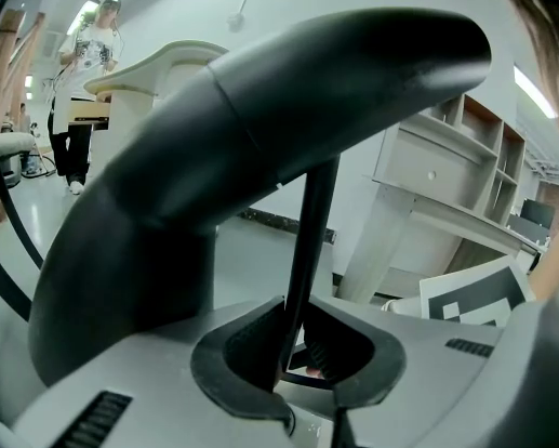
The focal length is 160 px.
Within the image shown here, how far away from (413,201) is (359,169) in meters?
0.451

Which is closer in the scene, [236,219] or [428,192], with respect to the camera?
[428,192]

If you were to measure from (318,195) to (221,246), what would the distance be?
2.350 feet

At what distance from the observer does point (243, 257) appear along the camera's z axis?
683mm

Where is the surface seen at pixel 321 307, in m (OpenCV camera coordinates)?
(0.022, 0.045, 0.081)

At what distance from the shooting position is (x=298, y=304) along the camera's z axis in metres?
0.090

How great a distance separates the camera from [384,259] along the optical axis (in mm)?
464

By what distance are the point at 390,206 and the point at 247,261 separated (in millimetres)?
586

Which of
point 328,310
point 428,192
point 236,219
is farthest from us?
point 236,219

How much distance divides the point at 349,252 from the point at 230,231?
2.290 feet

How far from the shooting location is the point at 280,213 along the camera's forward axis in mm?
968

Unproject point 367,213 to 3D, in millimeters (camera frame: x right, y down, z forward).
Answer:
(476, -54, 815)

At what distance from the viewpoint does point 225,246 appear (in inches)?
28.54

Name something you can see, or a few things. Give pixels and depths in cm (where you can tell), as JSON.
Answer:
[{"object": "shade", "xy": [263, 129]}, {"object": "person", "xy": [83, 86]}, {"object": "thin black stem", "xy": [310, 237], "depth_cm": 7.6}]

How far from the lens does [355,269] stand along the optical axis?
748 millimetres

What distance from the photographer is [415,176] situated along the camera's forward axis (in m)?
0.654

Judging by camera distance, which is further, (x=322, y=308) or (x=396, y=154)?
(x=396, y=154)

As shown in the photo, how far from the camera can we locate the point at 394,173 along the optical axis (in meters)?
0.683
